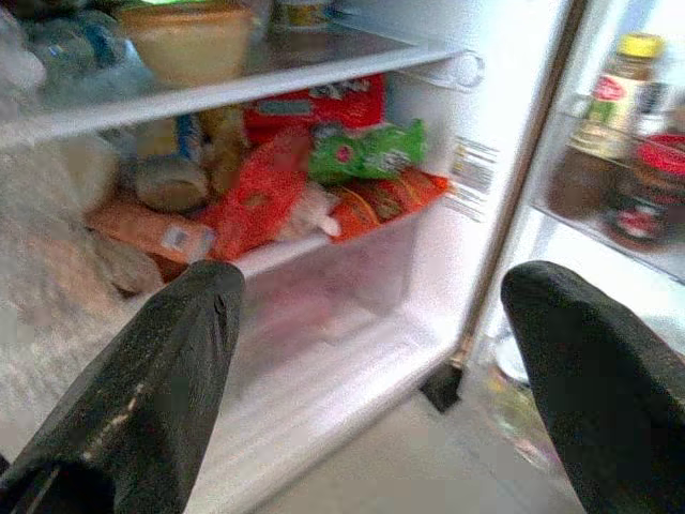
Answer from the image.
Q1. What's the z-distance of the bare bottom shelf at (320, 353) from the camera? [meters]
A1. That's 0.754 meters.

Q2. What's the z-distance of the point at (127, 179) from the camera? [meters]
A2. That's 0.503 meters.

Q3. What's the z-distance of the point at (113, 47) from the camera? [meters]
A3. That's 0.435 meters.

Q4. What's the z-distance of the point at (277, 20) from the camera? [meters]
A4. That's 0.612 meters.

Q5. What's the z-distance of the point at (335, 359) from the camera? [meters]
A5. That's 0.773 meters.

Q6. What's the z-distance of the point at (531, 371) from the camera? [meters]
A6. That's 0.091 meters.

